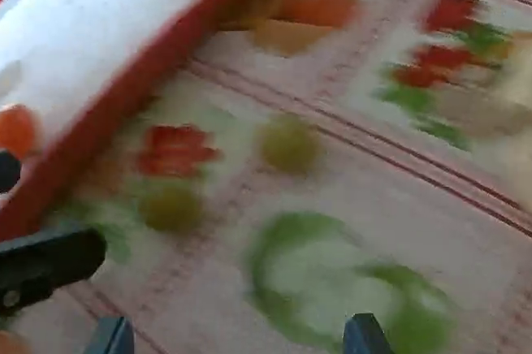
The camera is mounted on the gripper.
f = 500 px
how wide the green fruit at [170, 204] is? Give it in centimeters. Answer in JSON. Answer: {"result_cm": 2.8}
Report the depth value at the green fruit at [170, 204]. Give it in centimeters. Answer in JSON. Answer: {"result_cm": 20.5}
